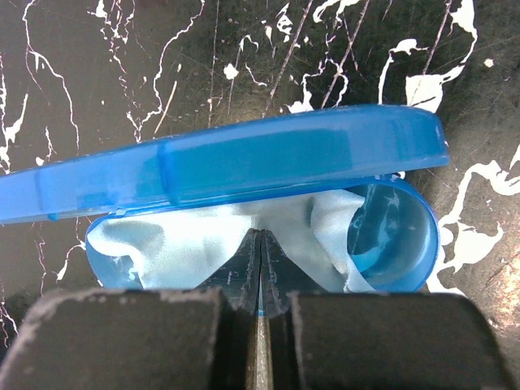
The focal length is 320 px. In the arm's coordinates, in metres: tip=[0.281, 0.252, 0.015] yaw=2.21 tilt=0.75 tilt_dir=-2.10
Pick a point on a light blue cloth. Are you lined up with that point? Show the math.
Light blue cloth: pixel (195, 239)
Going straight down, the gripper lands at: (263, 236)
Error right in the image ≈ -0.035 m
Error up in the image ≈ -0.003 m
Image right, in the arm's axes = (cos(yaw), sin(yaw)) = (cos(2.21), sin(2.21)) = (-0.597, 0.803)
Image up, in the arm's axes = (-sin(yaw), cos(yaw)) = (-0.803, -0.597)
Move = error right · image right + error up · image up = -0.035 · (-0.597, 0.803) + (-0.003) · (-0.803, -0.597) = (0.023, -0.026) m
New position = tip + move = (0.281, 0.252) + (0.023, -0.026) = (0.304, 0.226) m
Distance to move = √(0.023² + (-0.026)²) = 0.035 m
Lined up (within 0.02 m)? 0.035 ≥ 0.02, so no
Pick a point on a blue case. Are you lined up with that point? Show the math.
Blue case: pixel (244, 153)
Going straight down, the gripper lands at: (263, 236)
Error right in the image ≈ 0.024 m, after correcting for the viewing angle (in raw pixels, the point is left of the landing spot)
Error up in the image ≈ 0.044 m
Image right, in the arm's axes = (cos(yaw), sin(yaw)) = (cos(2.21), sin(2.21)) = (-0.597, 0.803)
Image up, in the arm's axes = (-sin(yaw), cos(yaw)) = (-0.803, -0.597)
Move = error right · image right + error up · image up = 0.024 · (-0.597, 0.803) + 0.044 · (-0.803, -0.597) = (-0.050, -0.007) m
New position = tip + move = (0.281, 0.252) + (-0.050, -0.007) = (0.231, 0.245) m
Distance to move = √((-0.050)² + (-0.007)²) = 0.050 m
Lined up (within 0.02 m)? 0.050 ≥ 0.02, so no
